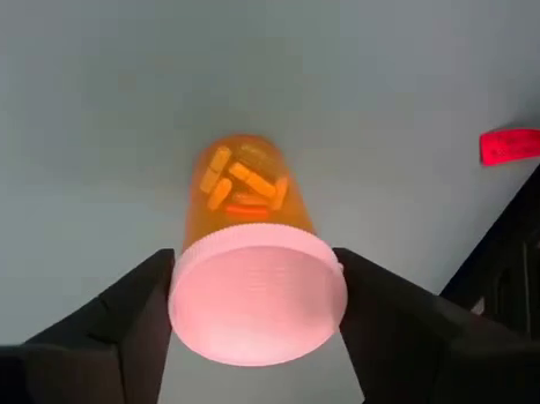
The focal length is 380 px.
Which side edge, left or right, would the red tag at (508, 144) leave the frame through if it took the longest horizontal path out? Format: JSON
Answer:
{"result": "left"}
If you cut the photo vertically between the red tag at (508, 144) and the orange bottle at (258, 292), would the orange bottle at (258, 292) be on the left-hand piece? Format: JSON
Answer:
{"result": "yes"}
Would the red tag at (508, 144) need a longer hook than the orange bottle at (258, 292) to pull it in to the camera? Format: JSON
Answer:
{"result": "yes"}
